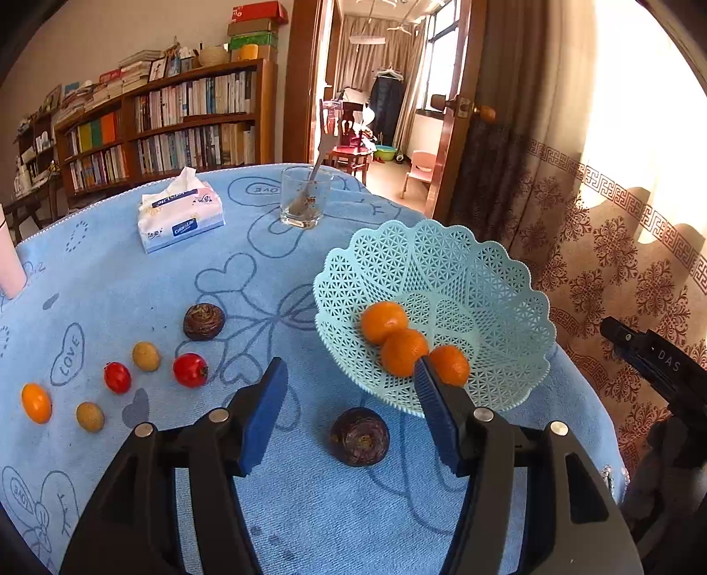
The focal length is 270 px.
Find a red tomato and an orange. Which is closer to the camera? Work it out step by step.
Red tomato: pixel (190, 368), depth ≈ 17.4 cm
Orange: pixel (403, 346), depth ≈ 20.1 cm
Compare the depths: 17.4 < 20.1
Closer: red tomato
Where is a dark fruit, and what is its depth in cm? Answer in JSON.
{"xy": [359, 438], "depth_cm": 15.1}
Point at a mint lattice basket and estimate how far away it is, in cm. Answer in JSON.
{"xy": [462, 292], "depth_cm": 27.9}
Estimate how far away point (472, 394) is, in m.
0.189
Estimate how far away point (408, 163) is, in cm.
395.3
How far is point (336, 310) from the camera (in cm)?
23.5
